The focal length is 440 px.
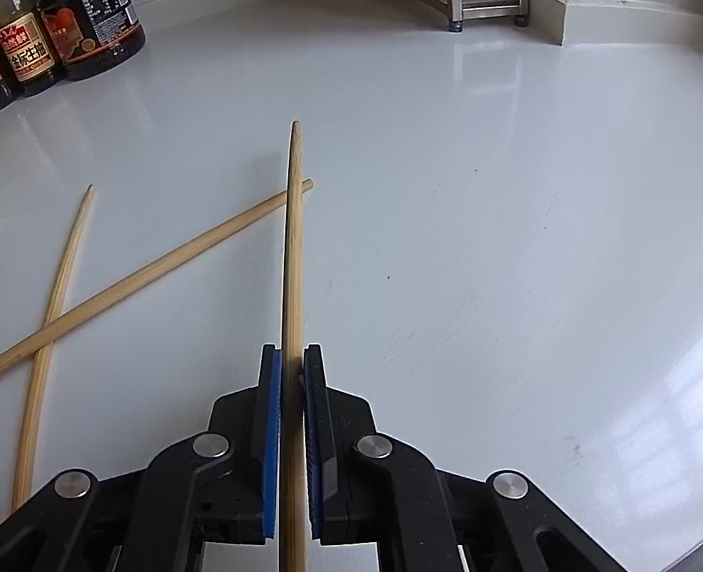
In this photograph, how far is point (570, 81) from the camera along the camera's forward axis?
0.848ft

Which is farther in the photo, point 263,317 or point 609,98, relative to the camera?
point 609,98

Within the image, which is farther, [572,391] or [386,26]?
[386,26]

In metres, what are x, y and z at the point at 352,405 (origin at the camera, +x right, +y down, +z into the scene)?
(0.001, 0.026, 0.094)

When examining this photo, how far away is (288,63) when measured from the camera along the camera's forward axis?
30.3cm

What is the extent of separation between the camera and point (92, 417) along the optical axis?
0.463 feet

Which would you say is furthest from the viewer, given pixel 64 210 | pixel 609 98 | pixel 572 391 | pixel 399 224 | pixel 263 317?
pixel 609 98

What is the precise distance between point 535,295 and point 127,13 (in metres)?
0.460

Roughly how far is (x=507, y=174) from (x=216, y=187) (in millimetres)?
150

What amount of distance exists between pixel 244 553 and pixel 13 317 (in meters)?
0.167

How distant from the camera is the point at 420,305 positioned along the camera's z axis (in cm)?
16.3

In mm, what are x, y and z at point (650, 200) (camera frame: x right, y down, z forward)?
(158, -40, 185)

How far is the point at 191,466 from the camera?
68mm

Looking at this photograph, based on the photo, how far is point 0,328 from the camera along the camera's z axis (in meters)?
0.169

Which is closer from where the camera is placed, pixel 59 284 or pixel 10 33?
pixel 59 284

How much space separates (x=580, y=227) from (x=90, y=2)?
1.491 ft

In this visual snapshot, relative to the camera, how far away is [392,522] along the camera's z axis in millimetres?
62

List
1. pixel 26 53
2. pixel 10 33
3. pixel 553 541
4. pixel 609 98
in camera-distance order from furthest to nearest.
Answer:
pixel 26 53, pixel 10 33, pixel 609 98, pixel 553 541

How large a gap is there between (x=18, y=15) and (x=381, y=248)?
473mm

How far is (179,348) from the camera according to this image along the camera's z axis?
0.159 meters

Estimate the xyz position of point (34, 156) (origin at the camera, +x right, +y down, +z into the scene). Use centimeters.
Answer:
(-25.4, -10.4, 27.3)

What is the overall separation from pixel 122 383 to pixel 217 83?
24.4cm

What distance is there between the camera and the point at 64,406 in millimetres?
144
